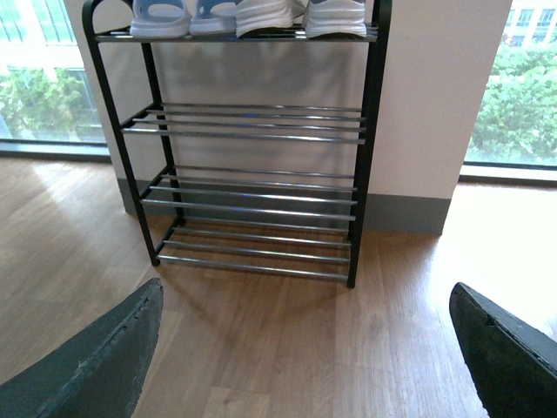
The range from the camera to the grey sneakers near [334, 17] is 49.1 cm.
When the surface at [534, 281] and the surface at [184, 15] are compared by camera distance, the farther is the surface at [534, 281].
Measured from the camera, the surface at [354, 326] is 73.4 cm away.
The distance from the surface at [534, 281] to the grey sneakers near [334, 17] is 78.2 cm.
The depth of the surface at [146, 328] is 8.6 cm.
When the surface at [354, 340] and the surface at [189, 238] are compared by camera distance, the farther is the surface at [189, 238].
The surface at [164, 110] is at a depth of 85.5 cm.
